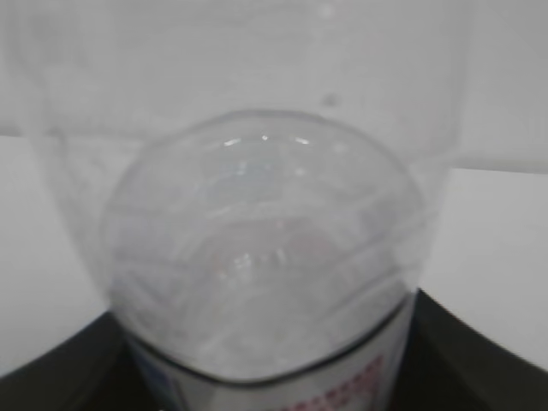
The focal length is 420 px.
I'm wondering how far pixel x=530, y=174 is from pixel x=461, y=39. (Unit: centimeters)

Close to 13.5cm.

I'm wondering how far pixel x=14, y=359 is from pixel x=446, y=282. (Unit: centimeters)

Close to 25.7cm.

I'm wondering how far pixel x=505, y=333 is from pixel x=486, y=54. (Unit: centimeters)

Close to 20.6cm.

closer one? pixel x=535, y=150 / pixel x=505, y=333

Pixel x=505, y=333, it seems.

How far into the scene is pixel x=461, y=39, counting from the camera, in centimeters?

31.7cm.

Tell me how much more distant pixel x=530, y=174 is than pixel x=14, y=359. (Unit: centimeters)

By about 13.1cm.

